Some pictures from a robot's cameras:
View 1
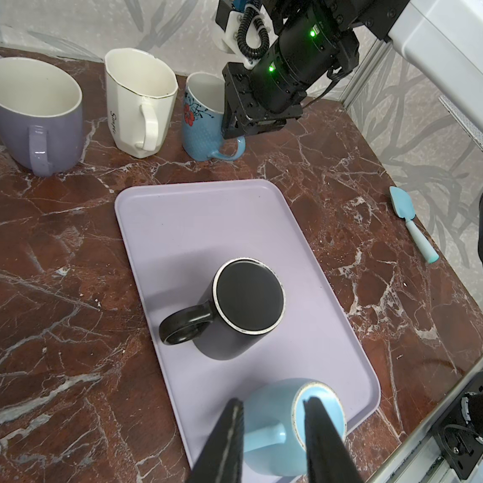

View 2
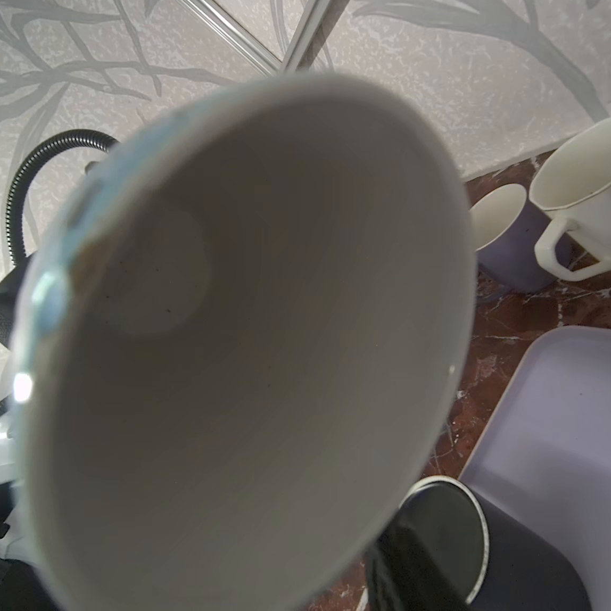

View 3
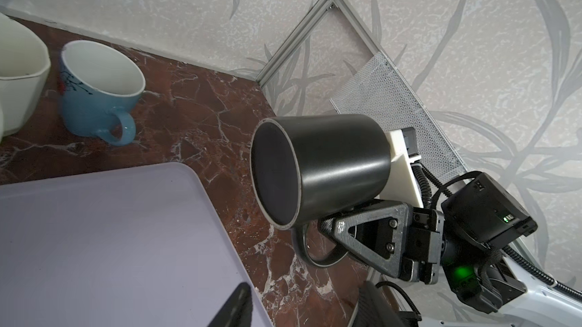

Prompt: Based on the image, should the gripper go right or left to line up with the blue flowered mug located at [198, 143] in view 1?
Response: left

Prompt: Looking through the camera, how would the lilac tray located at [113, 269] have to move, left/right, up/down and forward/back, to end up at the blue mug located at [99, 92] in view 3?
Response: left by 1.0 cm, then up by 19.5 cm, then back by 0.6 cm

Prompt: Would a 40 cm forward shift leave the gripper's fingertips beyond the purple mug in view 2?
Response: yes

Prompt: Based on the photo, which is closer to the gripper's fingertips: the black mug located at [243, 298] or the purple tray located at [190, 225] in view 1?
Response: the black mug

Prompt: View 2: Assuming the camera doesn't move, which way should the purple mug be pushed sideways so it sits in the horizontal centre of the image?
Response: left

